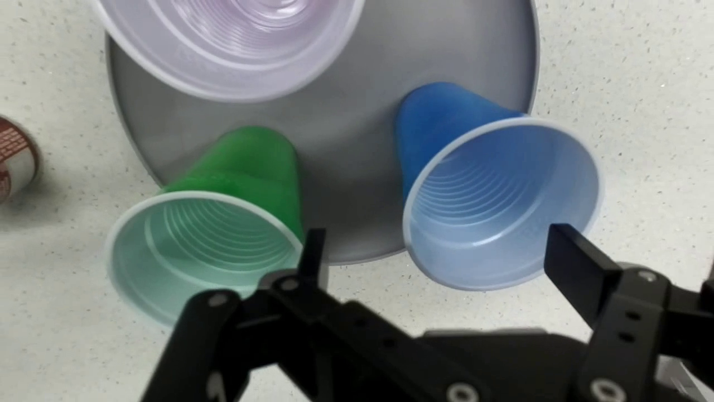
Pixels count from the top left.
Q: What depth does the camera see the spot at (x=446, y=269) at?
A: 20.3 centimetres
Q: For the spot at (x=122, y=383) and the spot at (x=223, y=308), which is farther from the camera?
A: the spot at (x=122, y=383)
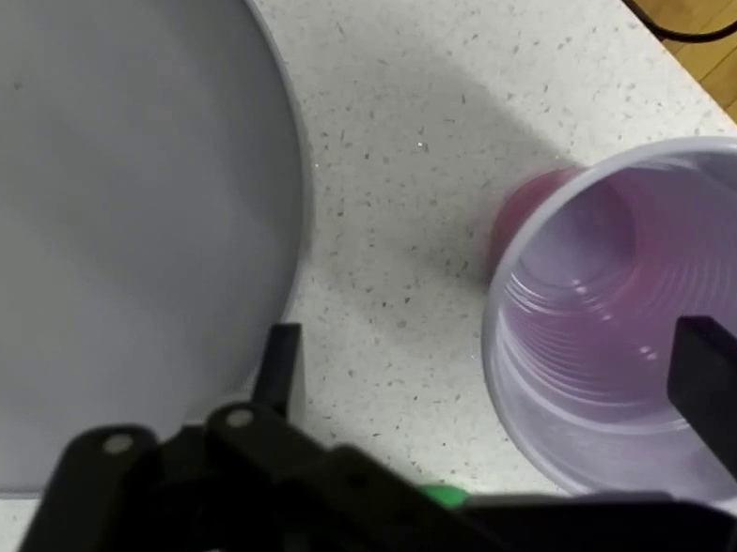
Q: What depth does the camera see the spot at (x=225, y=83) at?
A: 26.0 centimetres
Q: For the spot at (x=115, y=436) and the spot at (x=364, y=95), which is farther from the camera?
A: the spot at (x=364, y=95)
